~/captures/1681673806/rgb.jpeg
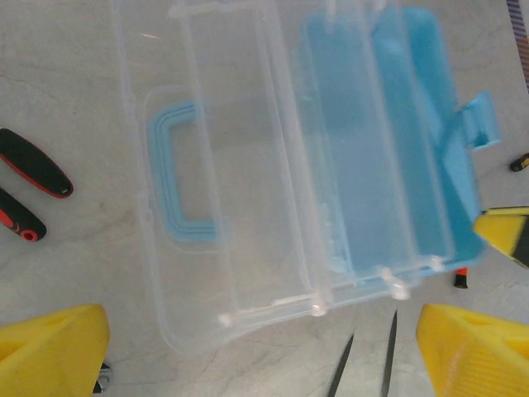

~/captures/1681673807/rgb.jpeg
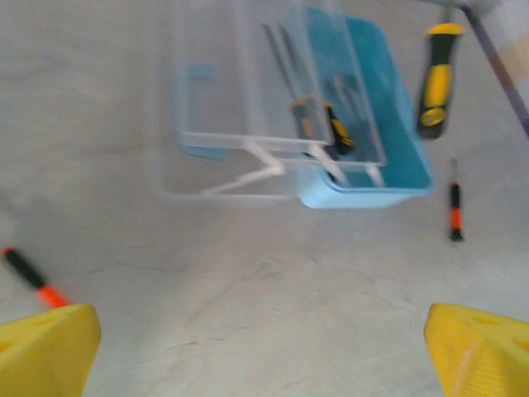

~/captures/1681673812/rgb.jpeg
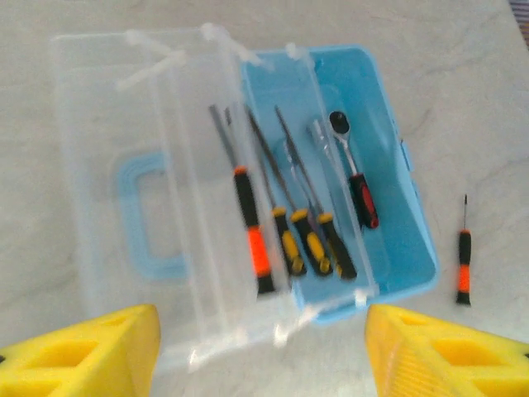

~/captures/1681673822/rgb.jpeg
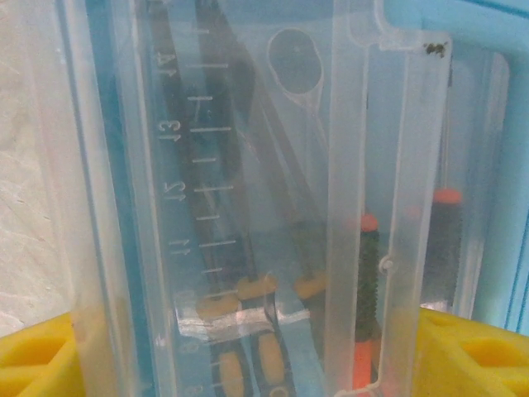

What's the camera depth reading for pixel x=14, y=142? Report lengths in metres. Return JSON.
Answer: {"result_m": 0.148}
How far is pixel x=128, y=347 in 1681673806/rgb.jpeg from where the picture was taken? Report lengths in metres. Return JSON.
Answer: {"result_m": 0.267}
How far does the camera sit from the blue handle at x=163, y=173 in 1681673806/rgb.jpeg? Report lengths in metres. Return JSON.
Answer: {"result_m": 0.297}
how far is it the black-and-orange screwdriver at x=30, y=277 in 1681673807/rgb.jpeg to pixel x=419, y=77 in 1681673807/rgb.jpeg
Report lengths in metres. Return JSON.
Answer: {"result_m": 0.634}
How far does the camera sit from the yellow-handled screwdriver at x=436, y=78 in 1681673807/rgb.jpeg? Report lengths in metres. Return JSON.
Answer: {"result_m": 0.174}
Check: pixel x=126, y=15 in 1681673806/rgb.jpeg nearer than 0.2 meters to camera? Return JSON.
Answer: {"result": false}
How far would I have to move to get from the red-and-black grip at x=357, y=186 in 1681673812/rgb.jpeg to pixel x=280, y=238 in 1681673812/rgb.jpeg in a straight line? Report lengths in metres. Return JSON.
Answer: {"result_m": 0.151}
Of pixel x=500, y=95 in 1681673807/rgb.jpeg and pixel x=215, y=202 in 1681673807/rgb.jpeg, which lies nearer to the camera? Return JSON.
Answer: {"result": "pixel x=215, y=202 in 1681673807/rgb.jpeg"}
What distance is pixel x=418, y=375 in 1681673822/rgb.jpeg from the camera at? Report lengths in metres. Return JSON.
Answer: {"result_m": 0.077}
